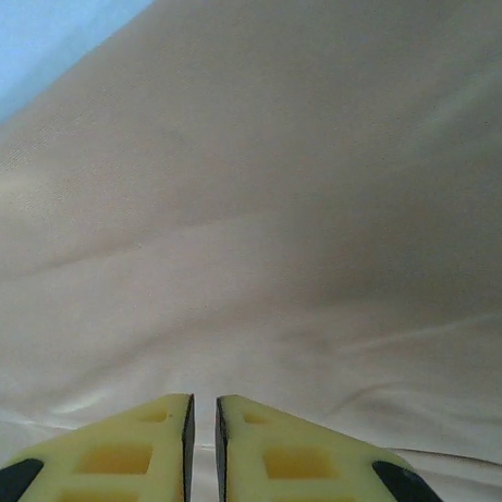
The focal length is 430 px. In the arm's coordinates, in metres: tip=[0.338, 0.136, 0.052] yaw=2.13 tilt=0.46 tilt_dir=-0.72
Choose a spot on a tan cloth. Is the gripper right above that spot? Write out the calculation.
Tan cloth: pixel (234, 218)
Going straight down, the gripper lands at: (260, 314)
Offset right in the picture: about -0.009 m
Offset up in the picture: about 0.029 m
Picture right, in the arm's axes = (cos(yaw), sin(yaw)) = (cos(2.13), sin(2.13)) = (-0.531, 0.848)
Picture up, in the arm's axes = (-sin(yaw), cos(yaw)) = (-0.848, -0.531)
Move = offset right * picture right + offset up * picture up = -0.009 * (-0.531, 0.848) + 0.029 * (-0.848, -0.531) = (-0.020, -0.023) m
Goal = tip + move = (0.338, 0.136) + (-0.020, -0.023) = (0.318, 0.113) m
Distance to move = sqrt((-0.020)^2 + (-0.023)^2) = 0.030 m
Lined up (within 0.02 m)? 0.030 >= 0.02, so no
